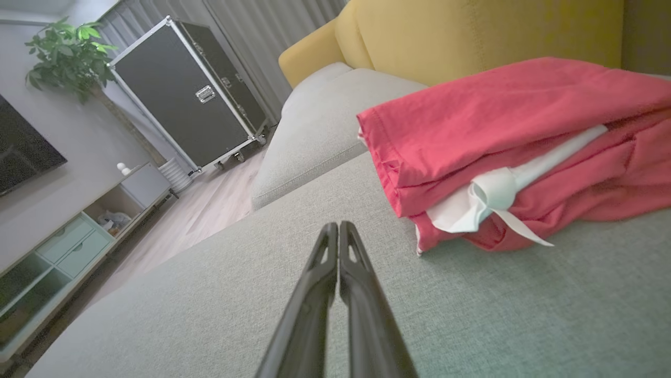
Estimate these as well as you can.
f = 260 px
[request] How far is point (141,93) away from point (520,224)? In feet, please. Tell me briefly.
[reply] 9.9 feet or so.
[request] Tell me the depth offset from point (579,340) to point (141,93). In feet, please. Tell me briefly.
[reply] That's about 7.1 feet.
[request] Work out which of point (122,198) and point (520,224) is closer to the camera. Tell me briefly.
[reply] Point (520,224) is closer.
[request] Which sits closer to the camera, point (130,175) or point (251,317), in this frame? Tell me briefly.
[reply] The closer one is point (251,317).
